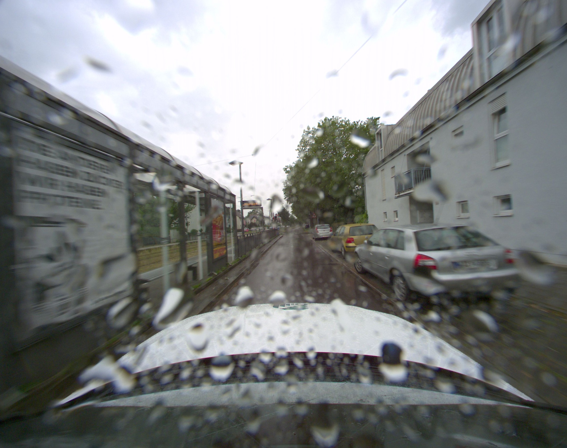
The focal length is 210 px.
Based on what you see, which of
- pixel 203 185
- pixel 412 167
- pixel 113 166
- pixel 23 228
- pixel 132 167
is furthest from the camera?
pixel 23 228

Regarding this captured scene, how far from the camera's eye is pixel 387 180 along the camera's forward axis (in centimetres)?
1527

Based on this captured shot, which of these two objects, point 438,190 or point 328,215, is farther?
point 328,215

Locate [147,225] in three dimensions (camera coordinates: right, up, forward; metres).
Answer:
(-19.74, -0.41, 29.88)

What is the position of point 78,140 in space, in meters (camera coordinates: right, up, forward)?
(-2.21, 0.86, 2.25)

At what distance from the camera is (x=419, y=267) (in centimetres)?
332

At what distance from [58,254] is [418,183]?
1993 centimetres

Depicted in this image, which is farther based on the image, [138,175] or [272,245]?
[272,245]

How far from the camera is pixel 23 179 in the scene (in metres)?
25.2

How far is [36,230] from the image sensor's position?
1021 inches

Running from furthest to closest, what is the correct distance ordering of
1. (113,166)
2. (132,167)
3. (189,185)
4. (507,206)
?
(507,206)
(189,185)
(132,167)
(113,166)

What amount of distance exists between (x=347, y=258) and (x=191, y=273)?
6351 mm

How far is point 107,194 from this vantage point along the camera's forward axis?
2779cm

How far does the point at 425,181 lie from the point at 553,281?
7178mm

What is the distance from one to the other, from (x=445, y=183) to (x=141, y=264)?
11364mm

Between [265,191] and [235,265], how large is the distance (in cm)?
4241

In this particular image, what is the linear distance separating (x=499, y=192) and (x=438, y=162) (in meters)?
3.39

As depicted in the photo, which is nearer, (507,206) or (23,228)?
(507,206)

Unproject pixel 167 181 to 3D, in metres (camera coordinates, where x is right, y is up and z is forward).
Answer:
(-2.27, 0.76, 3.99)

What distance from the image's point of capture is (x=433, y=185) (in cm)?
1020

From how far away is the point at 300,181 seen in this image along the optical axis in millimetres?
27660

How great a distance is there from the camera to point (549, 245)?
571cm

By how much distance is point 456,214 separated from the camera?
8929 millimetres
